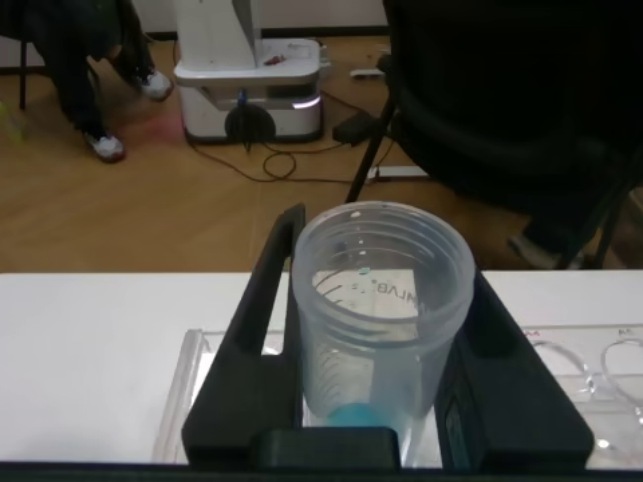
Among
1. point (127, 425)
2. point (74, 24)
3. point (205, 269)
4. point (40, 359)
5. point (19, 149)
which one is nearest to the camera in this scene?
point (127, 425)

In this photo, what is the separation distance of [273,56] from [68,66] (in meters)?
0.755

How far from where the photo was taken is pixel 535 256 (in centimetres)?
122.3

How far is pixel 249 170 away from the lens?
1.648m

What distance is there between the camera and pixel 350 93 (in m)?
2.176

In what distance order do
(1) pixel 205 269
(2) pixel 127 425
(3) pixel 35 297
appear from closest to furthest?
(2) pixel 127 425
(3) pixel 35 297
(1) pixel 205 269

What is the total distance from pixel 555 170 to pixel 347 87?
1.640 m

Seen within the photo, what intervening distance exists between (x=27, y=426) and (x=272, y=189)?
4.525 ft

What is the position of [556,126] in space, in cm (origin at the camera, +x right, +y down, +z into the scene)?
(38.3, -18.7, 70.2)

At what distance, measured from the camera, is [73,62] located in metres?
1.552

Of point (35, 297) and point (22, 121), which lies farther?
point (22, 121)

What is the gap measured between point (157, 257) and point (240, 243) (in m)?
0.253

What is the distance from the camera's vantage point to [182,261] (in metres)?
1.294

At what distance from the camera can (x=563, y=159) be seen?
0.718 metres

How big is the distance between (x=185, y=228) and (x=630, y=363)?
1342 millimetres

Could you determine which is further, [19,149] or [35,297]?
[19,149]

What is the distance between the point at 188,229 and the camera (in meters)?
1.405

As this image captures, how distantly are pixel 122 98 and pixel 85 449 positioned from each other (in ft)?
7.445

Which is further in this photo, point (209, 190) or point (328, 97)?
point (328, 97)

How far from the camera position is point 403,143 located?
988 mm

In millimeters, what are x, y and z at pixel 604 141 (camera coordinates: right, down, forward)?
(465, -164, 705)

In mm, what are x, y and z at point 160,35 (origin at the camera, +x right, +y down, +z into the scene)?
(-1044, -1330, 2767)

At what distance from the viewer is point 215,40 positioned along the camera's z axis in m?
1.569
